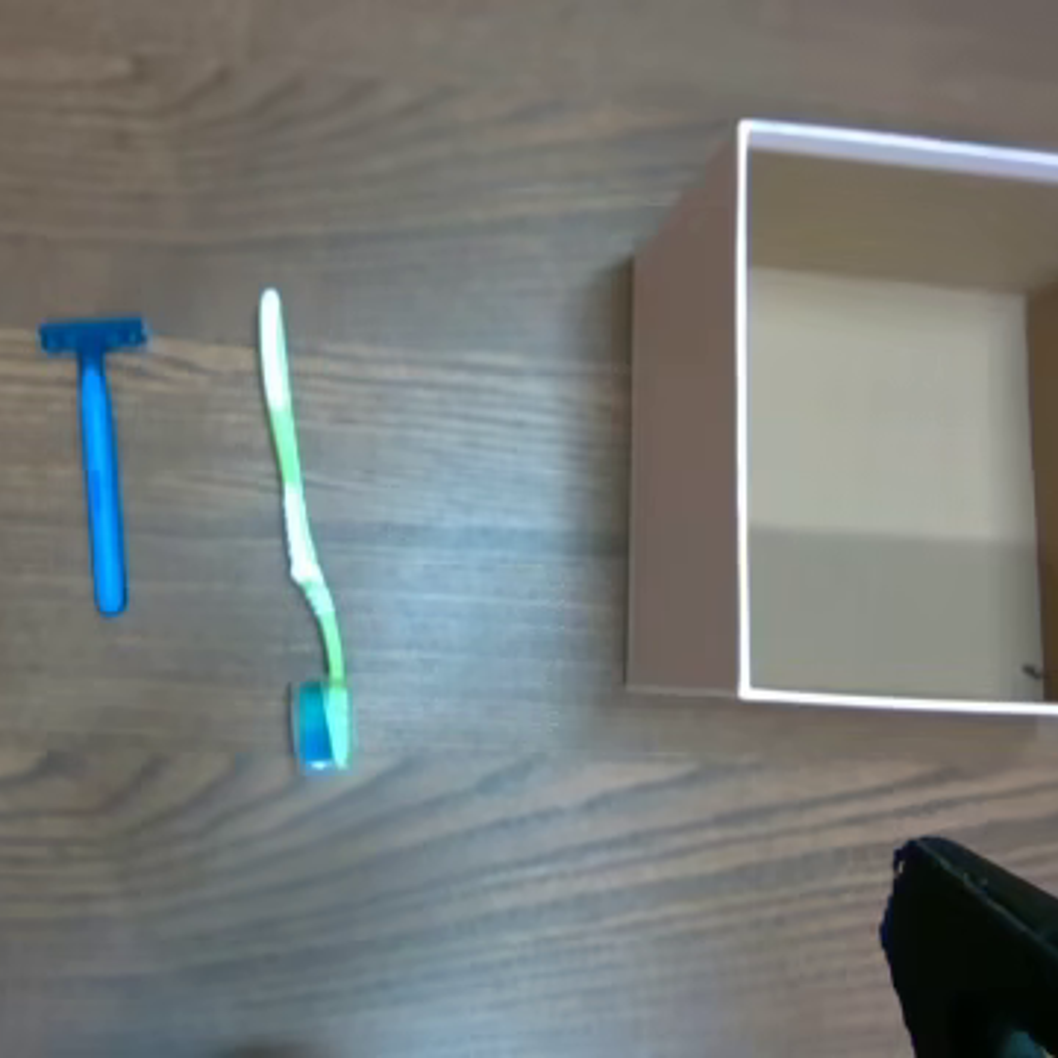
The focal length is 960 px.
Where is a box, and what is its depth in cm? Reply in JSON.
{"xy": [956, 530], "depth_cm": 41.0}
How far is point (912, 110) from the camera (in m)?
0.439
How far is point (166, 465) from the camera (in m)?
0.374
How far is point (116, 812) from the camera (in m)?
0.353
